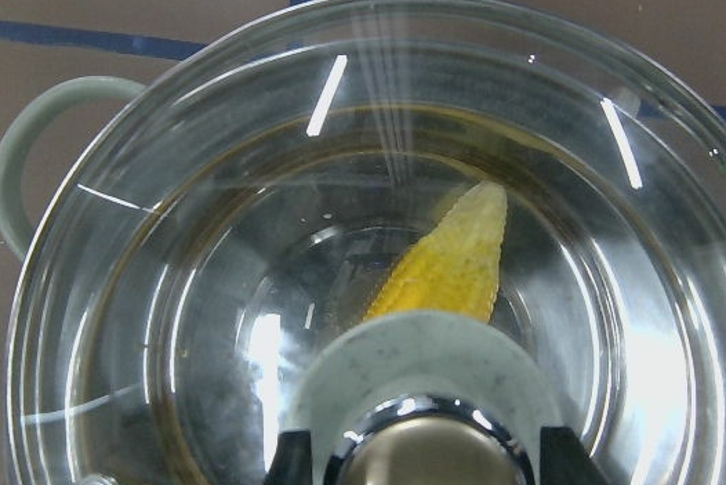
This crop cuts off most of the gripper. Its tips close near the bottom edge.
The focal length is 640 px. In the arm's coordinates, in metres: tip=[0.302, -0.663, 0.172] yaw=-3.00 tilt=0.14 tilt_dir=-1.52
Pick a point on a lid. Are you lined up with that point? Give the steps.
Lid: at (240, 219)
Spot straight below the gripper: (425, 465)
Error right in the image ≈ -0.061 m
Error up in the image ≈ 0.067 m
Image right, in the arm's axes = (cos(yaw), sin(yaw)) = (cos(-3.00), sin(-3.00)) = (-0.990, -0.141)
Image up, in the arm's axes = (-sin(yaw), cos(yaw)) = (0.141, -0.990)
Move = error right × image right + error up × image up = -0.061 × (-0.990, -0.141) + 0.067 × (0.141, -0.990) = (0.070, -0.058) m
Target = tip + move = (0.302, -0.663) + (0.070, -0.058) = (0.372, -0.721) m
Length of the move = √(0.070² + (-0.058)²) = 0.091 m
Lined up (within 0.02 m)? 0.091 ≥ 0.02, so no
